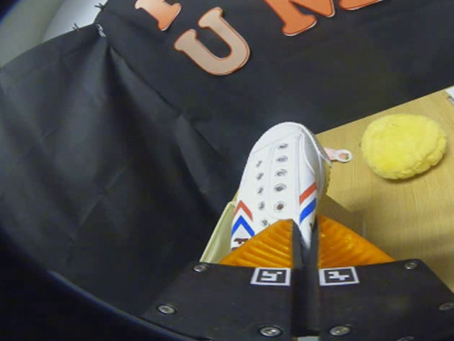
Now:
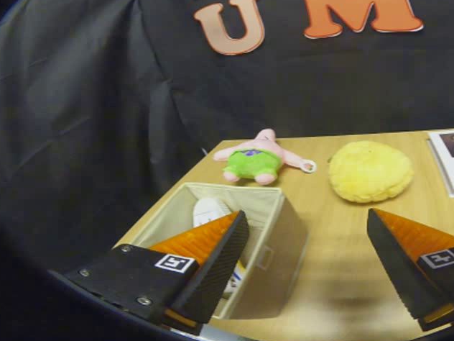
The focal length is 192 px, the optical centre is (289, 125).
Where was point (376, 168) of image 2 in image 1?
[403, 138]
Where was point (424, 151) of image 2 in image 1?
[449, 110]
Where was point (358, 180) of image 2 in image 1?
[393, 156]
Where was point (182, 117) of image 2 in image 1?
[209, 149]
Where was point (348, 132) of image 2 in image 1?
[371, 112]
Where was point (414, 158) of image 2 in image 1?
[442, 119]
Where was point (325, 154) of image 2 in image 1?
[355, 139]
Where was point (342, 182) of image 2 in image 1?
[378, 162]
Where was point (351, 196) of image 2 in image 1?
[393, 174]
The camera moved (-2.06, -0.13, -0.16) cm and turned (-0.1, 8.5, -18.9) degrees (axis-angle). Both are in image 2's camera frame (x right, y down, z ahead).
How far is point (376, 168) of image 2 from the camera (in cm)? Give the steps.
Match in image 1: (403, 138)
Lens distortion: too large to triangulate
Depth ≈ 30.0 cm
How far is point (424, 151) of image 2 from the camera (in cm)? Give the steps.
Match in image 1: (449, 110)
Lens distortion: too large to triangulate
Depth ≈ 40.7 cm
